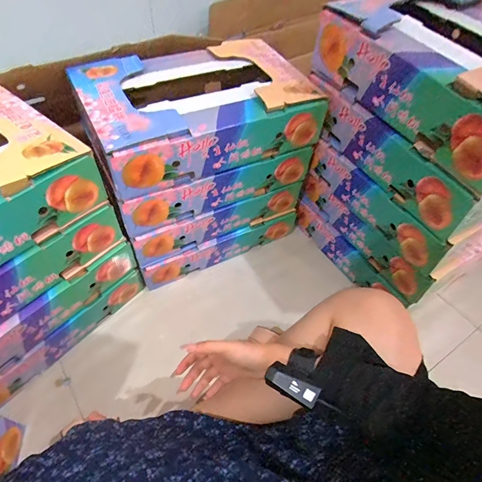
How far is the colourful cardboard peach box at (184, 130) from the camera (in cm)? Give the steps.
Opposite edges: (97, 156), (321, 92)
Physical size ≈ 43.2 cm
Apparent size = √((321 − 97)² + (156 − 92)²) = 233 px
Focal length ≈ 340 px
Depth = focal length × physical size / apparent size = 340 × 43.2 / 233 = 63.0 cm
